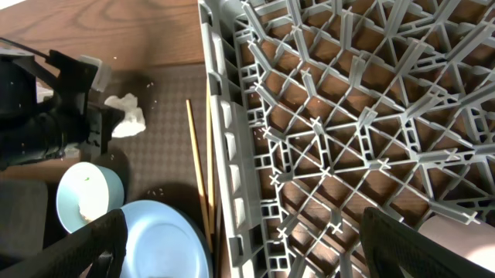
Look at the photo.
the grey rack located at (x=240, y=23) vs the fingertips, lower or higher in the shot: higher
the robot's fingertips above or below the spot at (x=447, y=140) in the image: below
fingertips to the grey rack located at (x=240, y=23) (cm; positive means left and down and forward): 1.0, -7.2, 34.9
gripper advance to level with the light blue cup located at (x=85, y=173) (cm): 29.2
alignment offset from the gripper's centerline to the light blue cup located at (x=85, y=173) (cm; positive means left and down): 27.8, 16.4
